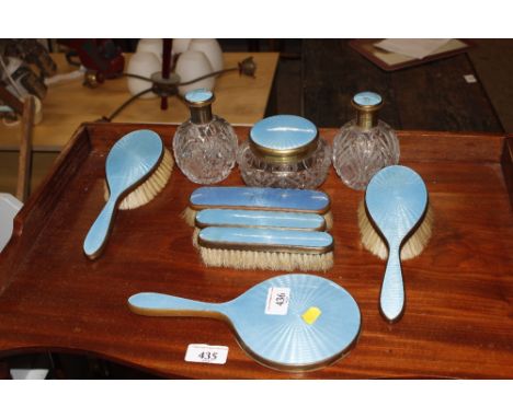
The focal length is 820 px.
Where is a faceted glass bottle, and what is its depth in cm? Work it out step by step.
Location: (364, 143)
Edge pixels: (355, 188), (374, 93)
Size in the image = √((374 − 355)² + (188 − 93)²) = 97 px
Real size ≈ 13.7 cm
Depth = focal length × real size ÷ size in the image = 820 × 13.7 ÷ 97 = 115.8 cm
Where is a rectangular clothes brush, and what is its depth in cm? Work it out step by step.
Location: (259, 200)
Edge pixels: (189, 200), (330, 201)
Size in the image = √((330 − 189)² + (201 − 200)²) = 141 px
Real size ≈ 19.1 cm
Depth = focal length × real size ÷ size in the image = 820 × 19.1 ÷ 141 = 111.1 cm
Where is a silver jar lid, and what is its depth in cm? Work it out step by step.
Location: (284, 138)
Edge pixels: (249, 139), (318, 137)
Size in the image = √((318 − 249)² + (139 − 137)²) = 69 px
Real size ≈ 9.2 cm
Depth = focal length × real size ÷ size in the image = 820 × 9.2 ÷ 69 = 109.3 cm
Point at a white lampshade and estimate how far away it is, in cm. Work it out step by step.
Location: (143, 70)
Edge pixels: (137, 93), (147, 53)
Size in the image = √((147 − 137)² + (93 − 53)²) = 41 px
Real size ≈ 9.3 cm
Depth = focal length × real size ÷ size in the image = 820 × 9.3 ÷ 41 = 186.0 cm
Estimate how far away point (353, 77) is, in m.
1.96
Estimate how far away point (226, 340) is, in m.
0.98
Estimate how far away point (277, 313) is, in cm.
98.5
